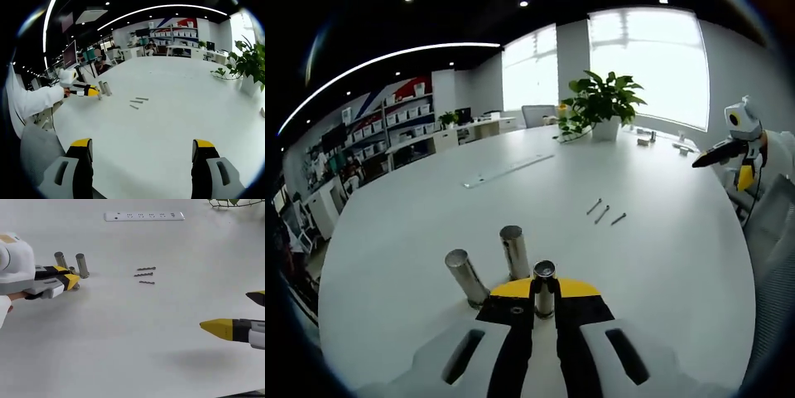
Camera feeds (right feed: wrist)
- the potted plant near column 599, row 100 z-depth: 68 centimeters
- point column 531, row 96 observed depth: 308 centimeters
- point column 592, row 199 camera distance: 31 centimeters
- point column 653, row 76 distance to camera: 148 centimeters
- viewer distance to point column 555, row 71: 248 centimeters
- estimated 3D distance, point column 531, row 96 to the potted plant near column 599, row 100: 295 centimeters
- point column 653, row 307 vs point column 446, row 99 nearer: point column 653, row 307
